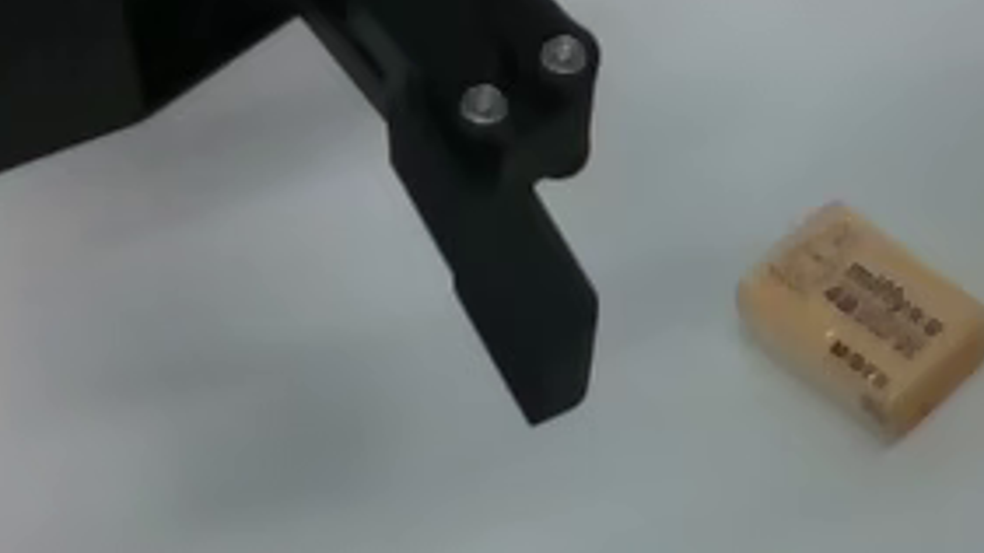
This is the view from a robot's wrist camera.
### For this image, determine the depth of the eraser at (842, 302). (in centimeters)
30.6 centimeters

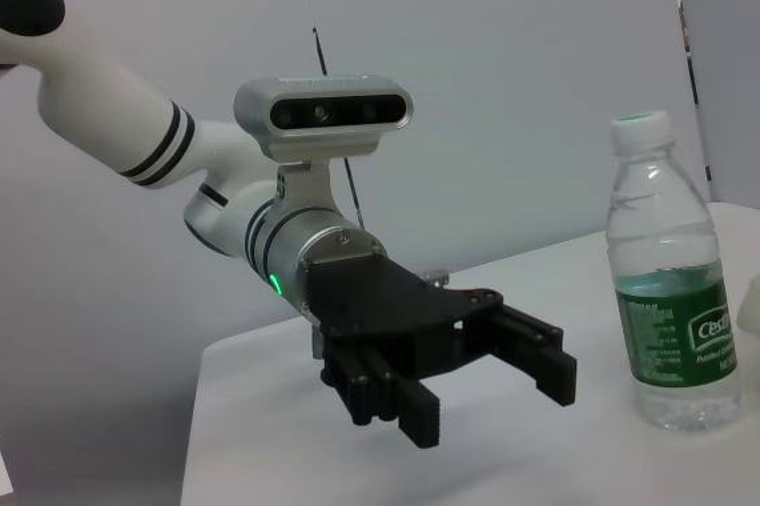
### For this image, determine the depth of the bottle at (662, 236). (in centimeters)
43.8 centimeters

